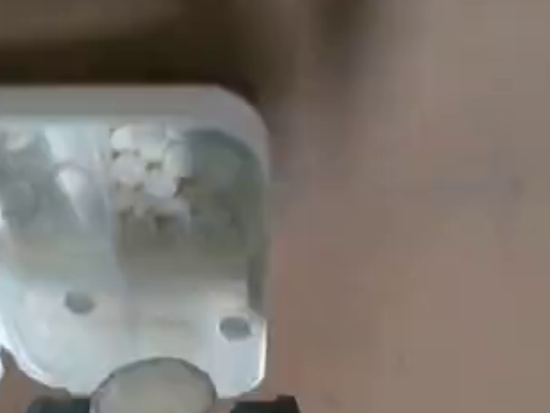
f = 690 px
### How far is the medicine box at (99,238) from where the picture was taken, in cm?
roughly 16.7 centimeters

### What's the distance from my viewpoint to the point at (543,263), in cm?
roughly 21.7 centimeters

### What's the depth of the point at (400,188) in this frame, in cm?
roughly 18.6 centimeters

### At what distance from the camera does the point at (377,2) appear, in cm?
roughly 14.4 centimeters

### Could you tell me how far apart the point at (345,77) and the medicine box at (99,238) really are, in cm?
roughly 7.0 centimeters

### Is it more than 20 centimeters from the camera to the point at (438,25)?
no

